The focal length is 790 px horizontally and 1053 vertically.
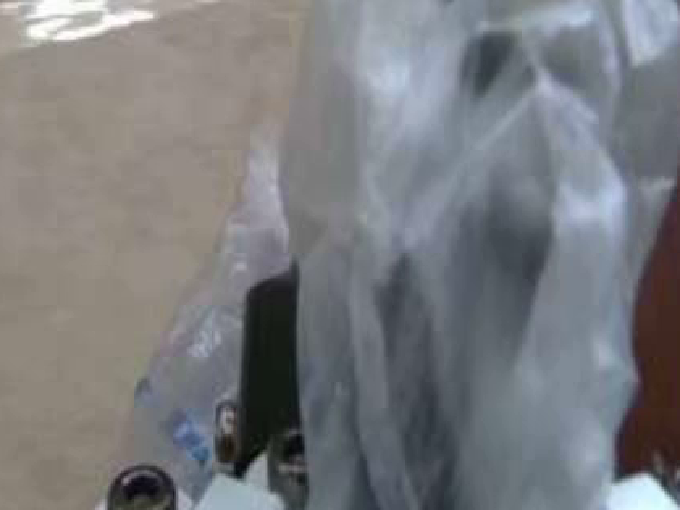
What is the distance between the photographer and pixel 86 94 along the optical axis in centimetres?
60.5

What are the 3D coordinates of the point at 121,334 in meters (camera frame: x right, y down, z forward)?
(-0.147, 0.041, 0.530)

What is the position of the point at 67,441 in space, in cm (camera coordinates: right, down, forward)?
(-17.2, 8.8, 49.1)

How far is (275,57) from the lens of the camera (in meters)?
0.657

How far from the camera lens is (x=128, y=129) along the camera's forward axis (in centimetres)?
59.9

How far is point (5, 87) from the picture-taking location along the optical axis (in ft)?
1.942

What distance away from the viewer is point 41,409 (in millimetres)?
497

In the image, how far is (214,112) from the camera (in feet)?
2.046

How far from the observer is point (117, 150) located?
1.935ft

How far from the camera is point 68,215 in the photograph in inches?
22.02

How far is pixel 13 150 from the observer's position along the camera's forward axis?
0.570m
